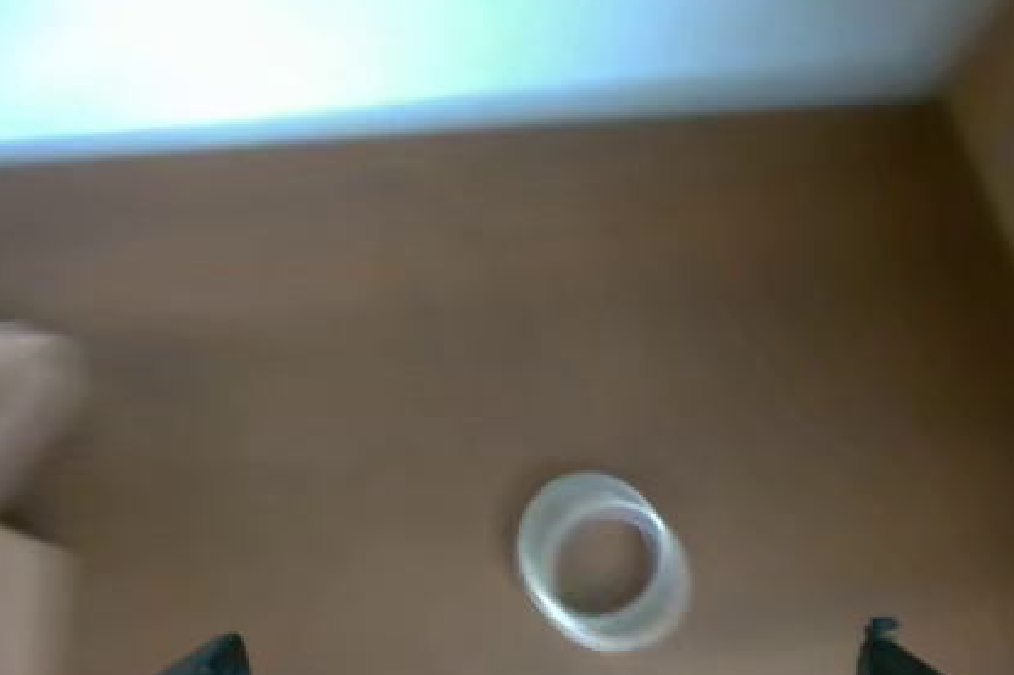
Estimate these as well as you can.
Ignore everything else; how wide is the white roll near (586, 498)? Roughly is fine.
94 millimeters.
